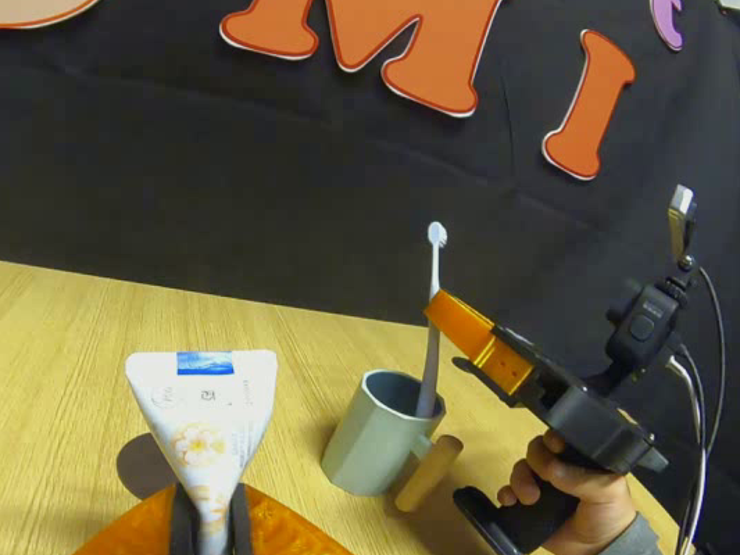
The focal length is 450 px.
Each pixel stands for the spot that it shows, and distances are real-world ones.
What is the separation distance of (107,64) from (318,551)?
53.9cm

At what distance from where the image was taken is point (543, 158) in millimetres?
701

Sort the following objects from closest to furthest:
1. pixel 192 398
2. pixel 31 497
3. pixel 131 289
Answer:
pixel 192 398
pixel 31 497
pixel 131 289

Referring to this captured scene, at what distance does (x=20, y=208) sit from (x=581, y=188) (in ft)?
3.009

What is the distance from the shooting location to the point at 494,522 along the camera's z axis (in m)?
0.239

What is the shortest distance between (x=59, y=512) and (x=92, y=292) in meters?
0.367

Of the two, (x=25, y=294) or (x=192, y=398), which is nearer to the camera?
(x=192, y=398)

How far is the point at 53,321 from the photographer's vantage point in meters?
0.392

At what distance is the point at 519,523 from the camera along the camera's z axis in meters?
0.227

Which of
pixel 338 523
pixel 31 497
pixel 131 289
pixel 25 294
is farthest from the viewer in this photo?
pixel 131 289

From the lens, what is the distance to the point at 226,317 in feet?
1.851

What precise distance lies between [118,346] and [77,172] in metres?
0.252

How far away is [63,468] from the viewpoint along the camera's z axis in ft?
0.773

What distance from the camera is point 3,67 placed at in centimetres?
32.7

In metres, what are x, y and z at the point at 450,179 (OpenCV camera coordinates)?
(0.131, -0.166, 0.665)

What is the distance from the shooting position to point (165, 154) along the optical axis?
0.479 meters

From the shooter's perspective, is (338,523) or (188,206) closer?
(338,523)

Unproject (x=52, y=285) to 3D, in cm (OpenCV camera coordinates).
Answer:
(-39.6, 0.8, 45.5)

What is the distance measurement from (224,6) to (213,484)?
53.2 cm

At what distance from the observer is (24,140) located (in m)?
0.386

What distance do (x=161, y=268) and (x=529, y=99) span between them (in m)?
0.642

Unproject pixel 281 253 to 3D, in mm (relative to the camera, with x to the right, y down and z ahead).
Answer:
(-125, -39, 619)
